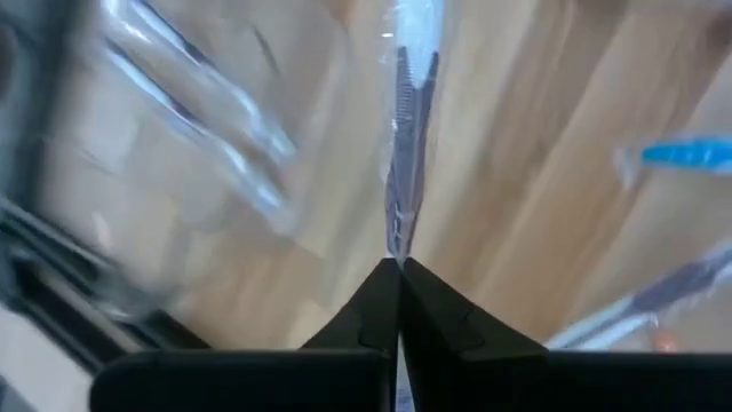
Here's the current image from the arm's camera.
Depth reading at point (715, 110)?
15.7 cm
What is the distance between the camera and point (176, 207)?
26.6 cm
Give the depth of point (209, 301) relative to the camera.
26.3 cm
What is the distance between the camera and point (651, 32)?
16.3 cm
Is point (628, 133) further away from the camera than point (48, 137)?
nope
